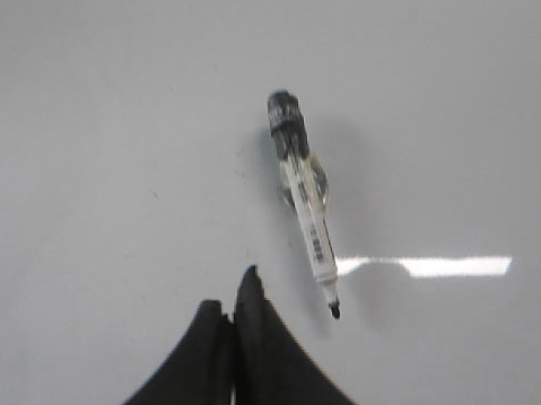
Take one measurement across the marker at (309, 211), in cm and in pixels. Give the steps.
Physical size ≈ 13.8 cm
Opposite edges: (283, 91), (333, 316)
Size in the image = √((333 − 283)² + (316 − 91)²) = 230 px
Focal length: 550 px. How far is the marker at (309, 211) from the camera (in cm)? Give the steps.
Depth = focal length × physical size ÷ size in the image = 550 × 13.8 ÷ 230 = 33.0 cm
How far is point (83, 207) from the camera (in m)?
0.37
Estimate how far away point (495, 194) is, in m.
0.35
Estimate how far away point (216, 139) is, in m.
0.37
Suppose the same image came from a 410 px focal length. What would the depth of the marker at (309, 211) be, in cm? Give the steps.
Depth = focal length × physical size ÷ size in the image = 410 × 13.8 ÷ 230 = 24.6 cm
